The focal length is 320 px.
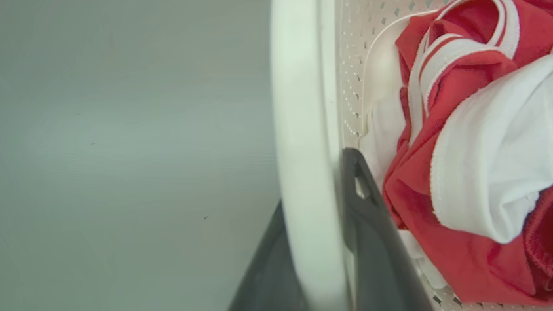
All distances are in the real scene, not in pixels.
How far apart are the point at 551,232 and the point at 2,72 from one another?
1.704ft

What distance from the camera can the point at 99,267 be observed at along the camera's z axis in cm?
35.3

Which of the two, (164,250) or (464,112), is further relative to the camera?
(164,250)

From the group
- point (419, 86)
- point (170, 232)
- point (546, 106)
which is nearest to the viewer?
point (546, 106)

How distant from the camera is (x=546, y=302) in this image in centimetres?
13.0

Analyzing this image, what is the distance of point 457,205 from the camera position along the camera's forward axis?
118 mm

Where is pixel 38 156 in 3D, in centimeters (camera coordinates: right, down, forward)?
(-25.8, 0.1, 38.1)

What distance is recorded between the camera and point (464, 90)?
130mm

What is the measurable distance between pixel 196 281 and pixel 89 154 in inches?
7.16

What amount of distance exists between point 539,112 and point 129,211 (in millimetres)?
359

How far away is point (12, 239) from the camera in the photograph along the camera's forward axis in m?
0.377

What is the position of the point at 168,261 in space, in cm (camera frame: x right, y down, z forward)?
(-10.5, 10.5, 33.6)

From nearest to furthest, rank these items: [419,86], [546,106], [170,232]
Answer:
[546,106] → [419,86] → [170,232]

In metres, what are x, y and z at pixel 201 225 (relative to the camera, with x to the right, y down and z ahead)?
(-0.072, 0.069, 0.329)

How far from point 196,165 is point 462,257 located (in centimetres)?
25.8

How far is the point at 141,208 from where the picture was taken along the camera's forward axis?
0.349 metres

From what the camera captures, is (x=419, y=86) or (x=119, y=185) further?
(x=119, y=185)

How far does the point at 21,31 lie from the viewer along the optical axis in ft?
1.265

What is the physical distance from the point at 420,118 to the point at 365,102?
0.043 meters

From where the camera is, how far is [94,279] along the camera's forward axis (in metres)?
0.351

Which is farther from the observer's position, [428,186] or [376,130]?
[376,130]

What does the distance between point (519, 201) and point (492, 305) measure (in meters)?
0.068

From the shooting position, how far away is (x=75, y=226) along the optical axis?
0.367 meters
